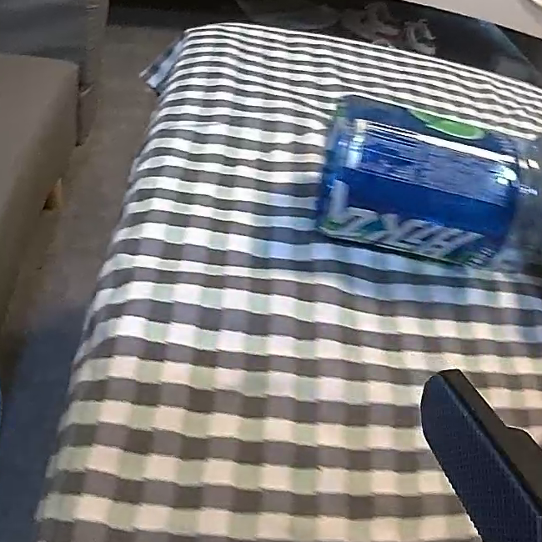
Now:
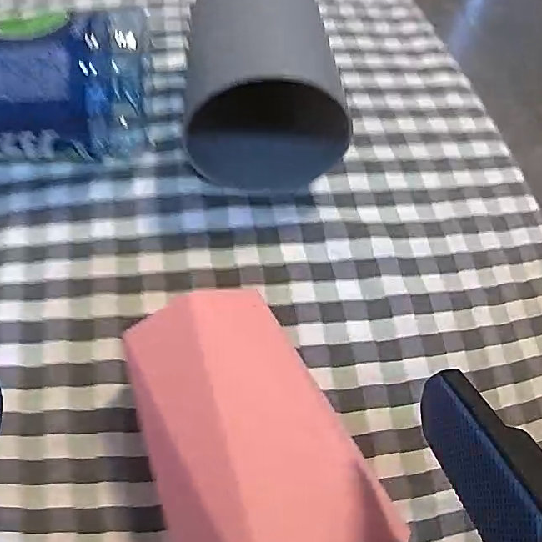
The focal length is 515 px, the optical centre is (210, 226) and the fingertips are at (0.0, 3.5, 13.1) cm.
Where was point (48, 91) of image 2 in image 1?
[486, 194]
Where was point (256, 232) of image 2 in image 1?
out of view
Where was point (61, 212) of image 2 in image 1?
[445, 308]
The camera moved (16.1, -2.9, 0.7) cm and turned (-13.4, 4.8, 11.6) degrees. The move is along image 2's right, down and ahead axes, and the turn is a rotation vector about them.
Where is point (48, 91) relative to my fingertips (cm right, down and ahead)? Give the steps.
Same point in image 1: (486, 194)
Lens distortion: too large to triangulate
Depth ≈ 19.3 cm
Right of the camera ≈ -6.4 cm
Down from the camera ≈ -5.4 cm
From the fingertips = (right, down, depth) - fingertips = (-6.4, -5.4, 19.3) - (0.0, 3.5, 13.1) = (-6.4, -8.9, 6.2) cm
Between the fingers? no
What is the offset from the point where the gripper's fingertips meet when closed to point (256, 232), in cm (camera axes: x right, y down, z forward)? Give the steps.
Same point in image 1: out of view, so can't triangulate
Depth ≈ 22.3 cm
Right of the camera = (x - centre x) × depth / focal length = (256 - 210) × 22.3 / 515 = 2.0 cm
Down from the camera = (y - centre y) × depth / focal length = (232 - 226) × 22.3 / 515 = 0.3 cm
From the fingertips = (right, down, depth) - fingertips = (2.0, 0.3, 22.3) - (0.0, 3.5, 13.1) = (2.0, -3.2, 9.2) cm
Between the fingers? no
